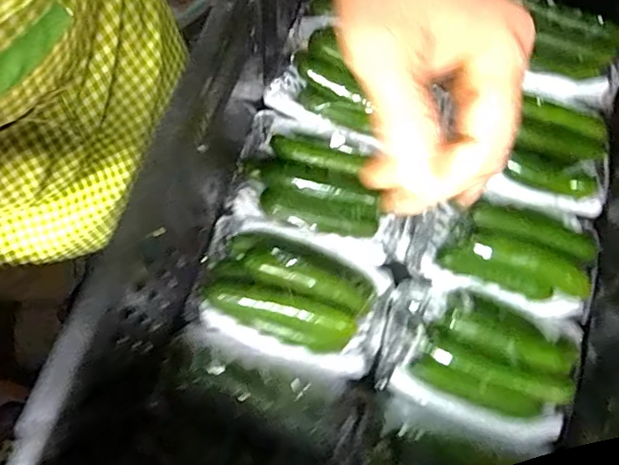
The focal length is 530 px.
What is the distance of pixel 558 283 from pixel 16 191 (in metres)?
0.483

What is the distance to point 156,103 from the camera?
1.562 ft

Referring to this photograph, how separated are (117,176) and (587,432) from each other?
0.479 meters

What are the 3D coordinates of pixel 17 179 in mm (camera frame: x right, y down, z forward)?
(-241, -44, 434)

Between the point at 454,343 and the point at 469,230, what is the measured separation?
10.5 centimetres

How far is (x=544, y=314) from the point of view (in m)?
0.498

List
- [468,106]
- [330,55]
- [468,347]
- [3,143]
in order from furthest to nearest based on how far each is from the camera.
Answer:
[330,55] > [468,347] > [3,143] > [468,106]

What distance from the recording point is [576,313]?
1.627ft

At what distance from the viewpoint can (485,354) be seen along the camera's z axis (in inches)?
17.59

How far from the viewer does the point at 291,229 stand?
19.56 inches

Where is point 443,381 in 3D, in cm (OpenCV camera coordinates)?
(11.8, 13.1, 46.2)

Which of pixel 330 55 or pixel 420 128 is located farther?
pixel 330 55

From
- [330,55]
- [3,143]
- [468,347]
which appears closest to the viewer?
[3,143]

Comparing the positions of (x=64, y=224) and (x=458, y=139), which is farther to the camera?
(x=64, y=224)

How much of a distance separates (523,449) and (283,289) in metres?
0.251

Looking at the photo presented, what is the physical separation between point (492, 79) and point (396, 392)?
1.115 feet

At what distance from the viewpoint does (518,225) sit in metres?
0.485

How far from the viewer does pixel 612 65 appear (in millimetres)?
546

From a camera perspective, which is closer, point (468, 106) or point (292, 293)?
point (468, 106)

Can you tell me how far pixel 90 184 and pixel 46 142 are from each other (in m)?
0.092

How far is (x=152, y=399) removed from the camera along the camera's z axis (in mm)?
458

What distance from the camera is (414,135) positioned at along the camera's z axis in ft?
0.678

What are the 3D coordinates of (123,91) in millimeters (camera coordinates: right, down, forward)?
(-160, -122, 452)
